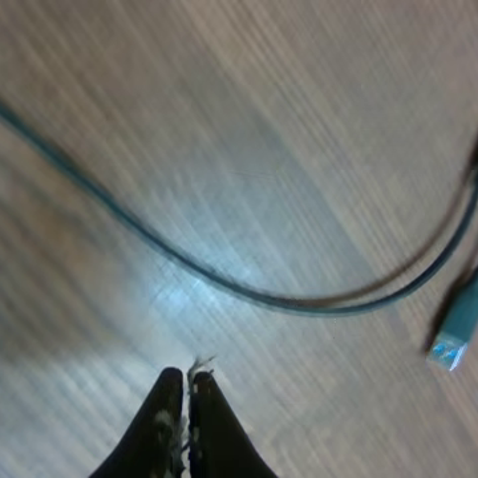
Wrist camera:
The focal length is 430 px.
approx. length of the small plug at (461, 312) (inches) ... 2
